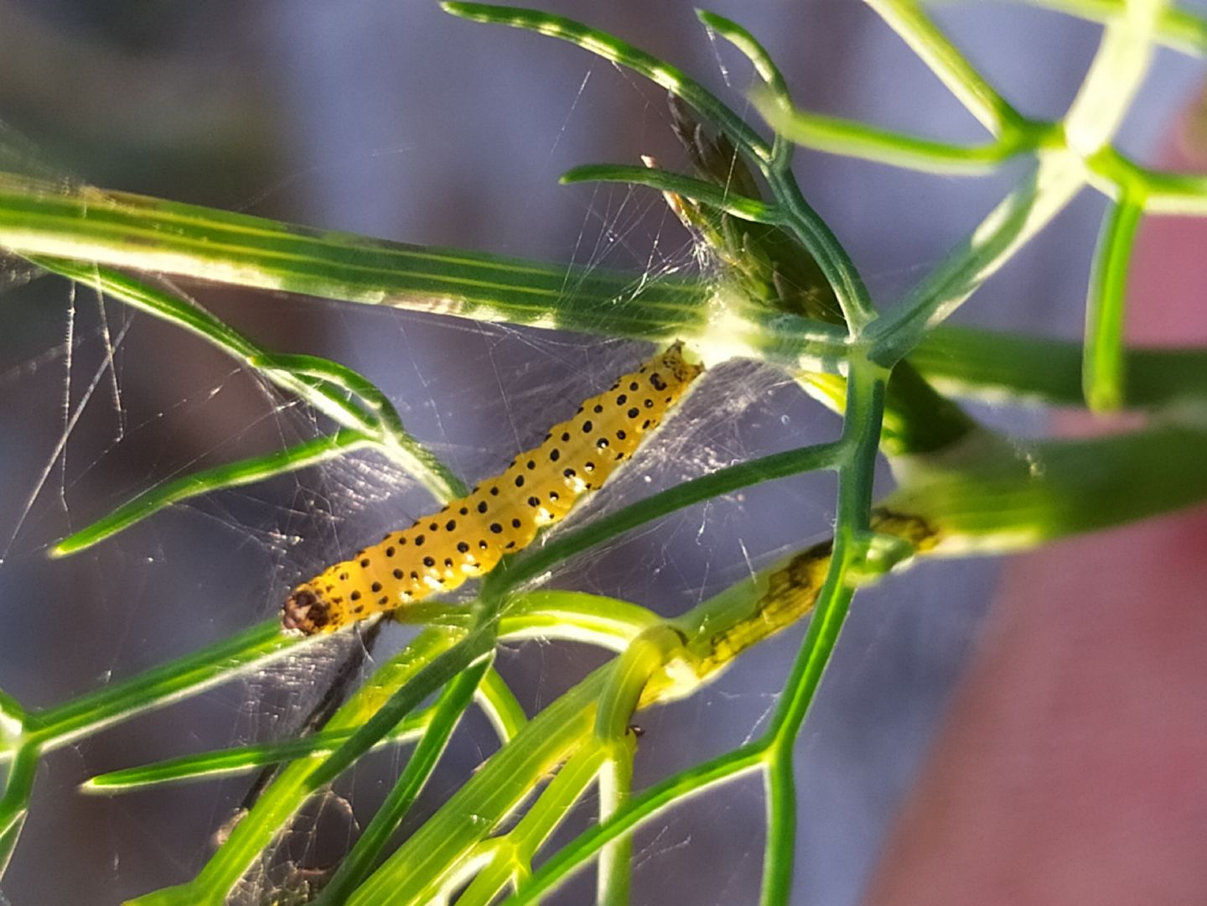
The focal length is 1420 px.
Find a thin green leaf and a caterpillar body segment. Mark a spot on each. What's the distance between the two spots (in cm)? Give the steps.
Thin green leaf: at (236, 760), depth ≈ 5.0 cm
Caterpillar body segment: at (495, 507), depth ≈ 5.3 cm
Offset in the image plane ≈ 1.2 cm
Depth offset = 5.3 - 5.0 = 0.3 cm
Distance = sqrt(offset in the image plane^2 + depth offset^2) = sqrt(1.2^2 + 0.3^2) = 1.2 cm
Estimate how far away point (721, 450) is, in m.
0.068
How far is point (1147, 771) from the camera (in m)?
0.069
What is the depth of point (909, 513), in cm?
5.0
